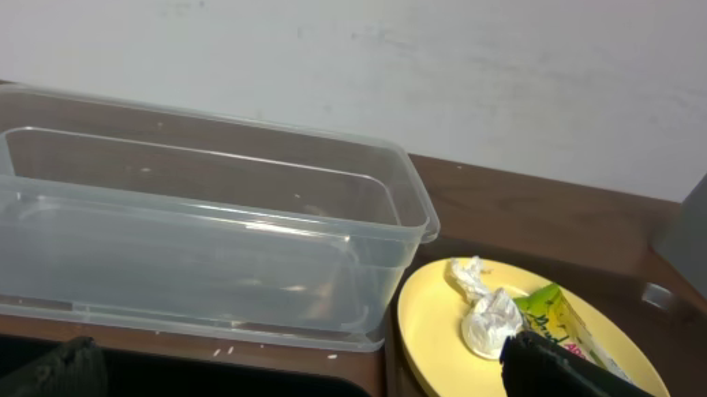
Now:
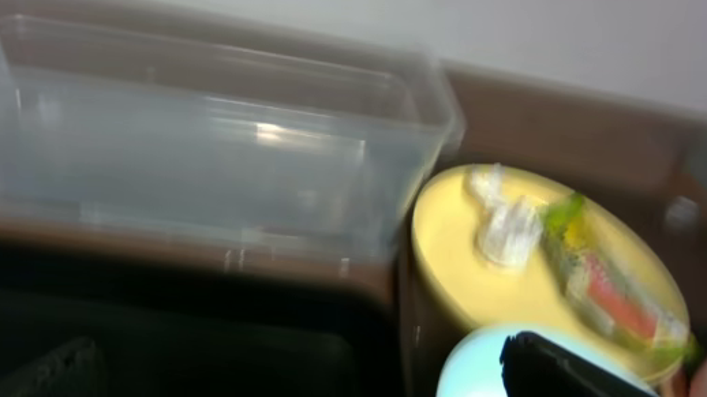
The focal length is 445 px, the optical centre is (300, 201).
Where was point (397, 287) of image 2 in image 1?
[385, 381]
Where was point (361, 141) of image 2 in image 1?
[345, 237]
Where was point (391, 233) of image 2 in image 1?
[376, 328]
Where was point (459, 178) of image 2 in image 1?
[439, 270]
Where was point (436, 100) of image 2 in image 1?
[411, 200]
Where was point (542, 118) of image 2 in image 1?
[517, 207]
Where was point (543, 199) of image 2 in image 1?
[522, 290]
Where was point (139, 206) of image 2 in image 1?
[130, 304]
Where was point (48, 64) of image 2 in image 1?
[50, 167]
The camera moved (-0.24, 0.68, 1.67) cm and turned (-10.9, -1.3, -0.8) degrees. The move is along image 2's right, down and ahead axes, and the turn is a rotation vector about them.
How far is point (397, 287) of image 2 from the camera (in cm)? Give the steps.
In image 1: (385, 381)
Lens distortion: small
Without the rotation = (385, 381) rotated by (10.9, 1.3, 0.8) degrees = (389, 290)
Disparity in x = 389 - 397 = -8 px, too small to triangulate
Estimated depth ≈ 29.1 cm
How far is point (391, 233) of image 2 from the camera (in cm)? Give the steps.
In image 1: (376, 328)
Lens distortion: small
Without the rotation = (376, 328) rotated by (10.9, 1.3, 0.8) degrees = (382, 242)
Disparity in x = 382 - 391 = -9 px, too small to triangulate
Estimated depth ≈ 31.3 cm
